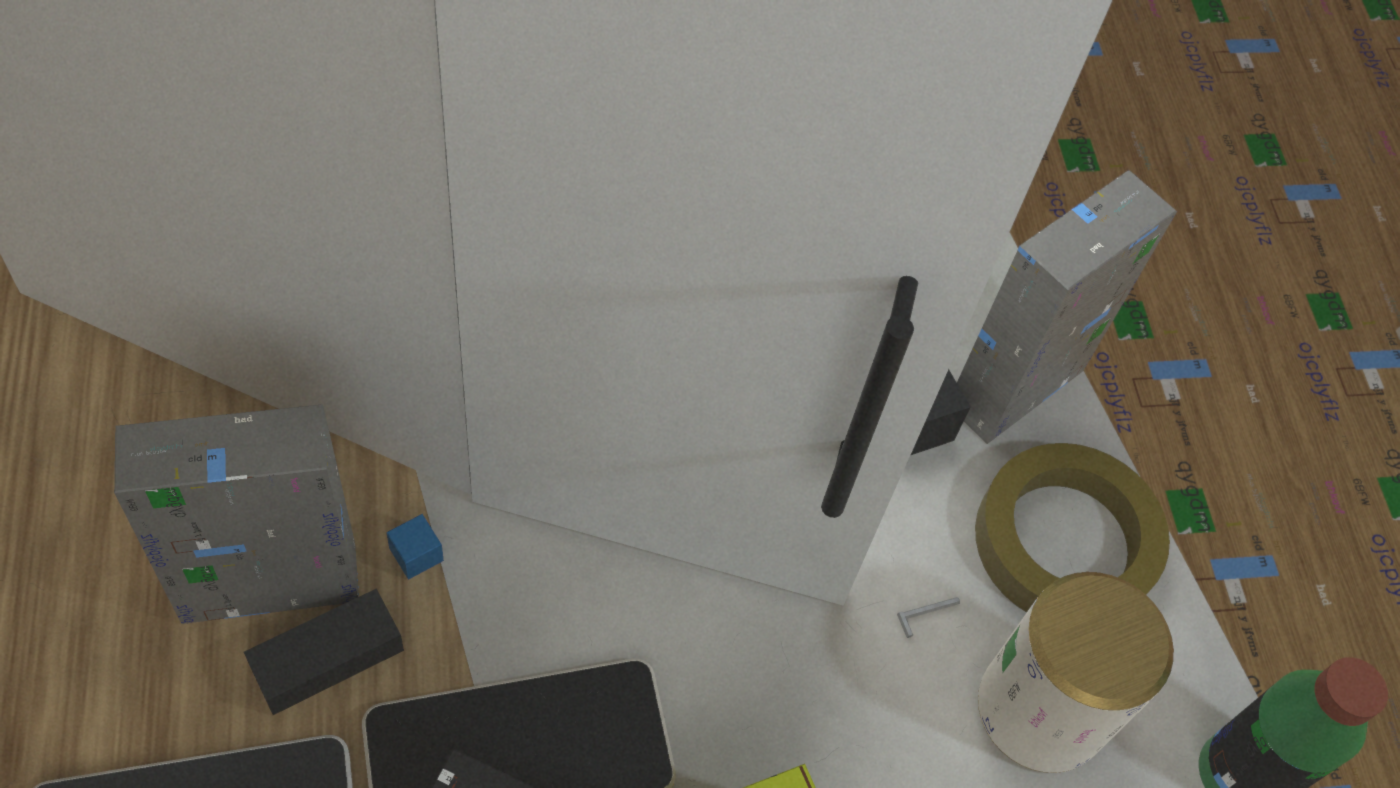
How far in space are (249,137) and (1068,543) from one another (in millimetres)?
523

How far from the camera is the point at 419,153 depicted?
24.69 inches

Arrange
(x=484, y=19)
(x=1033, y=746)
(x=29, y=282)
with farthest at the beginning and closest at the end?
1. (x=29, y=282)
2. (x=1033, y=746)
3. (x=484, y=19)

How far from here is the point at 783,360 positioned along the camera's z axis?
26.44 inches

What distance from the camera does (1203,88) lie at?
7.971ft

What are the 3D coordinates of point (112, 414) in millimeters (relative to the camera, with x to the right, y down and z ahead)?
(-347, 12, 886)

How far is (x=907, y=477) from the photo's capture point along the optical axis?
914 mm

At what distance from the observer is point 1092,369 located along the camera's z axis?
2.12 metres

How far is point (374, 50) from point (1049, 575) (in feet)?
1.61

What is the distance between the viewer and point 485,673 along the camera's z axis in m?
0.82

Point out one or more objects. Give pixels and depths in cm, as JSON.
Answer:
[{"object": "hex key", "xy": [923, 610], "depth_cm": 86.5}, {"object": "box", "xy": [1060, 302], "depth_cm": 80.0}]

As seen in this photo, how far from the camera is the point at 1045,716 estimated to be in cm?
76.5

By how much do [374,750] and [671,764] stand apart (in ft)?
0.51

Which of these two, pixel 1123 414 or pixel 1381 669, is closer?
pixel 1381 669

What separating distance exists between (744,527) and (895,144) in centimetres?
32.2

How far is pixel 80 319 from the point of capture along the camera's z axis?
3.005 ft

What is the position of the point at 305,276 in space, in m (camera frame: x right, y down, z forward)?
(-0.198, -0.059, 0.753)
